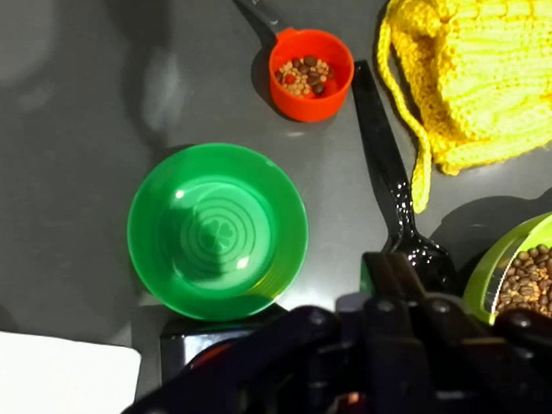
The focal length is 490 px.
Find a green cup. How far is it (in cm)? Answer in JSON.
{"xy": [217, 229], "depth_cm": 36.8}
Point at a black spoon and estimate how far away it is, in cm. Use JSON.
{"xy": [382, 144], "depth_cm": 39.4}
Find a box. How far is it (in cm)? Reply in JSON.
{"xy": [173, 352], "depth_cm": 28.9}
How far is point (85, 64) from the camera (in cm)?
36.0
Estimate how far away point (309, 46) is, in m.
0.38
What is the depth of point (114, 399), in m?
0.35
